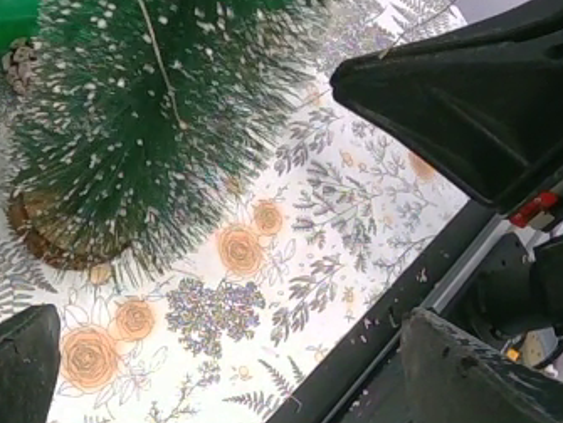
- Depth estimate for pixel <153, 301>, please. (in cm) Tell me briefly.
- Estimated at 43.6 cm.
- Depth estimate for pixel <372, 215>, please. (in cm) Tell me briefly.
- Estimated at 60.2 cm.
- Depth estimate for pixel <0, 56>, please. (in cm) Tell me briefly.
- Estimated at 42.5 cm.
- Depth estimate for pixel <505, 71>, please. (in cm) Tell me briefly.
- Estimated at 23.7 cm.
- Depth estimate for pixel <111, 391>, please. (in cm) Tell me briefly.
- Estimated at 39.8 cm.
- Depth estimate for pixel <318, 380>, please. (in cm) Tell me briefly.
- Estimated at 50.8 cm.
